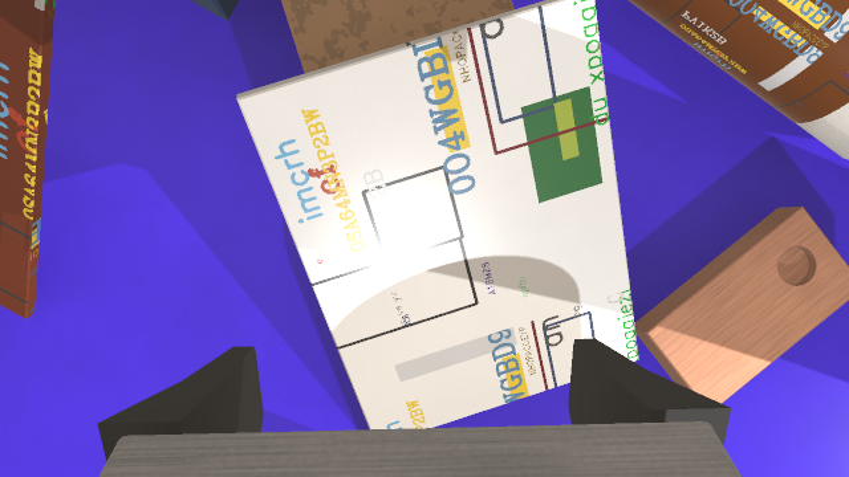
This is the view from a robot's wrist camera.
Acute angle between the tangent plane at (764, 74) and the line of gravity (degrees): 10
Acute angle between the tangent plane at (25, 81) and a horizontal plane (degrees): 41
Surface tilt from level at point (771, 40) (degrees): 60
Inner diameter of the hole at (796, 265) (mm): 14
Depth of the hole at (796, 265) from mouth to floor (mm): 5
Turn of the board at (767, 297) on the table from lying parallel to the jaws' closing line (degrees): 37
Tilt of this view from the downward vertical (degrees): 3
